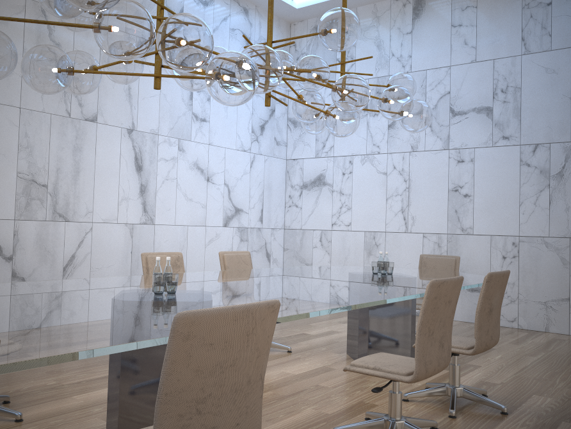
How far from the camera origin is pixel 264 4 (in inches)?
372

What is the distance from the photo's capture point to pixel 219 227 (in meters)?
8.86

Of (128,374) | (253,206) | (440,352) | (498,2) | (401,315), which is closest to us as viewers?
(128,374)

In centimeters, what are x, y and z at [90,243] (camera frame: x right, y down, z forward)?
(-242, 37, 700)

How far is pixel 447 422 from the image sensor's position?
3800 millimetres

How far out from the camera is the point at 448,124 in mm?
8490

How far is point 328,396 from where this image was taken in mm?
4290

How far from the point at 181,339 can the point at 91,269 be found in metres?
5.79

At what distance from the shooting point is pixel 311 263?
388 inches

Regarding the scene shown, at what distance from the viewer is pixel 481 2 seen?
826 cm

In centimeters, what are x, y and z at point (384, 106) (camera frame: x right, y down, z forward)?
(78, -86, 449)

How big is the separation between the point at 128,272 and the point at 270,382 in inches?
138

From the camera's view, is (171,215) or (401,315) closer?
(401,315)

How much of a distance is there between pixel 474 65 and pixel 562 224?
257 centimetres

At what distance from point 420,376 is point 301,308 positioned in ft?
2.60

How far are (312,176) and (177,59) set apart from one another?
7268mm

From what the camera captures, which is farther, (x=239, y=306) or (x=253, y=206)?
(x=253, y=206)

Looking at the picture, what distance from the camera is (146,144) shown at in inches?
302

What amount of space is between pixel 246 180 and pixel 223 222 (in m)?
0.89

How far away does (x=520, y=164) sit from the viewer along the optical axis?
788 centimetres

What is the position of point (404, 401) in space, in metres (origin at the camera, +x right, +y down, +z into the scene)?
(0.87, 1.38, 4.24)

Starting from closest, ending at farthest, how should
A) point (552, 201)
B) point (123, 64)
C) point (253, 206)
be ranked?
point (123, 64), point (552, 201), point (253, 206)

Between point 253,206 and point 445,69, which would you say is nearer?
point 445,69
